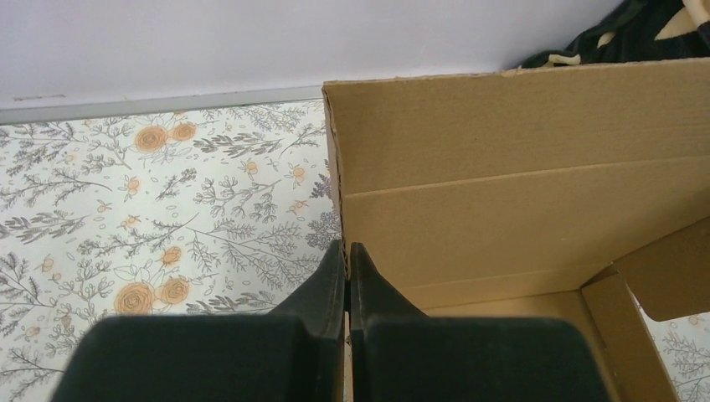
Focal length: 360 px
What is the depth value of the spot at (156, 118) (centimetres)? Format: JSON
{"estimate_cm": 46.2}
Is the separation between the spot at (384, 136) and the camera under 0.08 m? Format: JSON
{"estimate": false}
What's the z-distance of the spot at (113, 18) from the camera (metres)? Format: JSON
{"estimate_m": 0.385}
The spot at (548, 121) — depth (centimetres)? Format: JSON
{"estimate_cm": 14.1}
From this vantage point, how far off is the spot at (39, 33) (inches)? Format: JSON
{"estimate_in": 15.4}
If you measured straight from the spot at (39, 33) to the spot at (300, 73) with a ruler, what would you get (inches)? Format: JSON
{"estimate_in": 11.4}
